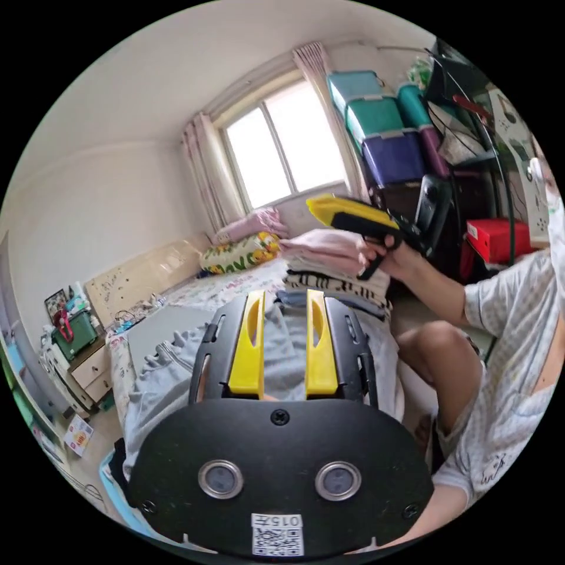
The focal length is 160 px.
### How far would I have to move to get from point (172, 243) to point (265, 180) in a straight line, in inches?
101.7 inches.

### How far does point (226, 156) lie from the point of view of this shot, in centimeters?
304.1 centimeters.

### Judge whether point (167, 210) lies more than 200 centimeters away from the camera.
Yes.

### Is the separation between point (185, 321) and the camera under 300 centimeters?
Yes.

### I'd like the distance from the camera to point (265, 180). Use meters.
3.090 meters.

